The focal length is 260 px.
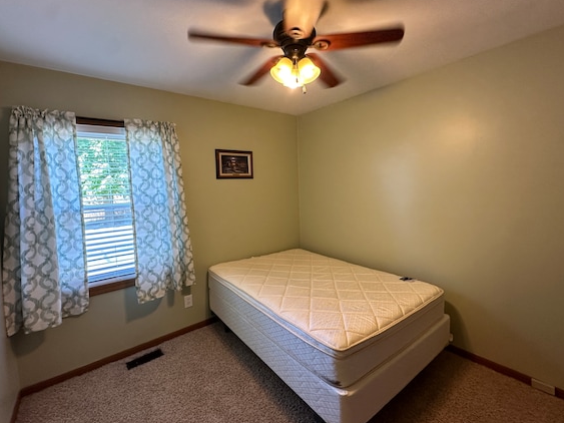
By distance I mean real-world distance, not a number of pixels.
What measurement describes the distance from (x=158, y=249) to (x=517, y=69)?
3.01 metres

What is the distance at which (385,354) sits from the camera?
1.49 m

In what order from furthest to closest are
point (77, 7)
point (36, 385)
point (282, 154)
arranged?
point (282, 154), point (36, 385), point (77, 7)

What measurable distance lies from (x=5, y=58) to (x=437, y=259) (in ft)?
11.4

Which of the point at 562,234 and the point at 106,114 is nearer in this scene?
the point at 562,234

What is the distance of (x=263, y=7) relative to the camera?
1.26m

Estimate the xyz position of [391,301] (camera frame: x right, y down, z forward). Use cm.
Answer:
(74, 60, 174)

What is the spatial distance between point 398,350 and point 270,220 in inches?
76.5

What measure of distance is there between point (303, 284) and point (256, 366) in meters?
0.73

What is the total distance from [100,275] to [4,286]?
21.3 inches

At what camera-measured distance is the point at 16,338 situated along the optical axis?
185 cm

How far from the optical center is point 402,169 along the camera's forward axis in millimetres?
2304

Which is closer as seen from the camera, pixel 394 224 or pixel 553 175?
pixel 553 175

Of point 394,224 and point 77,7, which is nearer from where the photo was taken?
point 77,7

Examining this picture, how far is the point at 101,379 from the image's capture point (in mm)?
2013

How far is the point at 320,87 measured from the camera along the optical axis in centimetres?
235

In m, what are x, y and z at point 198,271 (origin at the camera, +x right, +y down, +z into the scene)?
(-0.84, 0.60, 2.64)

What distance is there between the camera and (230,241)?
284 centimetres

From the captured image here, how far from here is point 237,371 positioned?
6.66 feet

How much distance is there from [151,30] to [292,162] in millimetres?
2097

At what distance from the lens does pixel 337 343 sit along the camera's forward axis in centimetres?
135

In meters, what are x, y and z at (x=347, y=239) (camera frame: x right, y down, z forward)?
(0.73, 0.30, 2.87)

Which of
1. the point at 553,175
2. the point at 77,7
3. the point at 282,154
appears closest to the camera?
the point at 77,7
